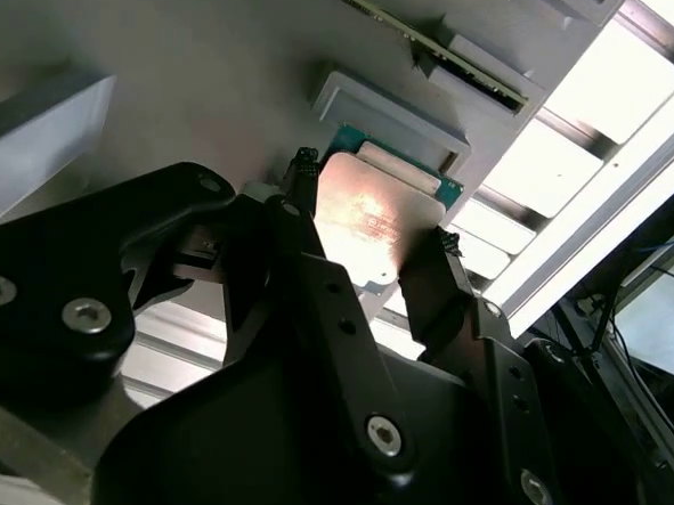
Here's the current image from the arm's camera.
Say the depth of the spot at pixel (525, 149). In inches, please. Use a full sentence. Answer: Relative to the camera, the spot at pixel (525, 149) sits at a depth of 7.1 in.
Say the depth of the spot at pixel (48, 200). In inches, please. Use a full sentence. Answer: Relative to the camera, the spot at pixel (48, 200) sits at a depth of 7.5 in.
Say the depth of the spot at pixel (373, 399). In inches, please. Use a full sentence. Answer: Relative to the camera, the spot at pixel (373, 399) sits at a depth of 2.7 in.
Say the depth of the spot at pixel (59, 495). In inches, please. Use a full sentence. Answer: Relative to the camera, the spot at pixel (59, 495) sits at a depth of 2.4 in.
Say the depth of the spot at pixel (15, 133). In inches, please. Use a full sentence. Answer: Relative to the camera, the spot at pixel (15, 133) sits at a depth of 4.6 in.
